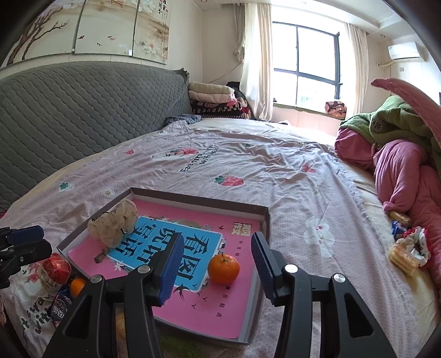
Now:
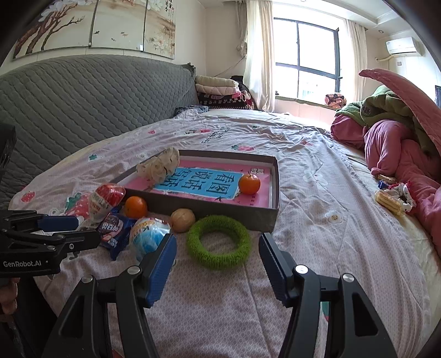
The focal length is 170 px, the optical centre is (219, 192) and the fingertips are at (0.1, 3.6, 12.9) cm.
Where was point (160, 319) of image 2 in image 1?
out of view
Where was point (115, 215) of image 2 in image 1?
[62, 300]
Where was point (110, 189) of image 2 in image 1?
[55, 264]
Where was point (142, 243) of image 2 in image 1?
out of view
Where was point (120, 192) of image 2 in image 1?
[65, 269]
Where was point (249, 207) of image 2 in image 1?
[210, 338]
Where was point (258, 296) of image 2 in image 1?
out of view
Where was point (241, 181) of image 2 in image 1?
[211, 266]
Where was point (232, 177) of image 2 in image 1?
[205, 243]
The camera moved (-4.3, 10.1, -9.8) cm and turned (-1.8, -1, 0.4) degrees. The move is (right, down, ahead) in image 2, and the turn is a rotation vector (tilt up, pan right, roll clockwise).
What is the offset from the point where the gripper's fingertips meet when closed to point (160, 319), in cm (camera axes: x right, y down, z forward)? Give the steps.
Match in image 1: out of view, so can't triangulate
Estimated depth ≈ 11.7 cm
Right of the camera ≈ -5.4 cm
Down from the camera ≈ 11.7 cm
Offset = (right, down, depth) - fingertips = (-5.4, 11.7, 11.7) - (0.1, 3.6, 12.9) = (-5.5, 8.1, -1.2) cm
If I closed now, would that point be between the fingertips? no
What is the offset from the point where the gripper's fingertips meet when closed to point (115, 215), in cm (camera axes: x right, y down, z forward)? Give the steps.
Match in image 1: (62, 300)
Lens distortion: too large to triangulate
Estimated depth ≈ 21.5 cm
Right of the camera ≈ -15.4 cm
Down from the camera ≈ 3.4 cm
Offset = (right, down, depth) - fingertips = (-15.4, 3.4, 21.5) - (0.1, 3.6, 12.9) = (-15.5, -0.2, 8.6) cm
If I closed now, would that point be between the fingertips? no
